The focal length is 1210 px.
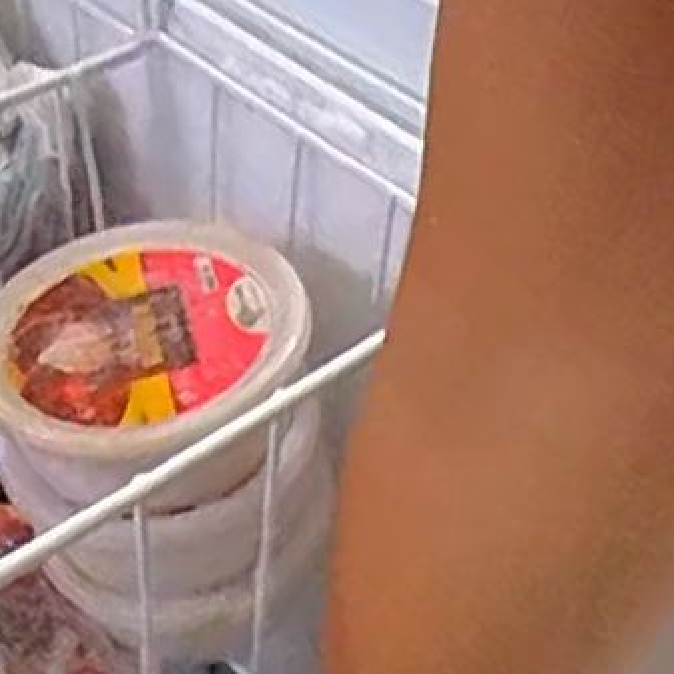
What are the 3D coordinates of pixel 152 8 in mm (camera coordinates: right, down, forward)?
(-75, -133, 489)

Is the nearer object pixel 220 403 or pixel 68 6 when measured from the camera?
pixel 220 403

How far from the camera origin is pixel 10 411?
0.393 meters

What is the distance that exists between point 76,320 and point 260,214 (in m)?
0.092

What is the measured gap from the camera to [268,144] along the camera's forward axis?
462 mm

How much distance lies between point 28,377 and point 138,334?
0.135ft

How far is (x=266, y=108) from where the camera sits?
45.4 cm

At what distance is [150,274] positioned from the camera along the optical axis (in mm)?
447

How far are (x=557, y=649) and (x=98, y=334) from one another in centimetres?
19.9

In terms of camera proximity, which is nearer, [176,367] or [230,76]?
[176,367]

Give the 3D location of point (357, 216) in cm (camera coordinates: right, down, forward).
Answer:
(0.7, -4.3, 43.5)

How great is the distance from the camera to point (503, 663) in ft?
1.025

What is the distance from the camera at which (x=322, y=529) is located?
458 mm

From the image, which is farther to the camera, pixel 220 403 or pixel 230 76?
pixel 230 76

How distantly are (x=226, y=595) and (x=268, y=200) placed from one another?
154 millimetres

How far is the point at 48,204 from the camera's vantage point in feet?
1.706

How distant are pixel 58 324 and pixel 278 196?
0.328ft

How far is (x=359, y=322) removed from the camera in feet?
1.464

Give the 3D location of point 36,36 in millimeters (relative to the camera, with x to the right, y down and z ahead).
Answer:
(-141, -141, 562)

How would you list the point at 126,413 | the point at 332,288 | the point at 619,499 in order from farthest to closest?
the point at 332,288 > the point at 126,413 > the point at 619,499

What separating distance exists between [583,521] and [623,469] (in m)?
0.018

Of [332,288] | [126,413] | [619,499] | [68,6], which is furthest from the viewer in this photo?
[68,6]

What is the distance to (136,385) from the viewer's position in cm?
39.8
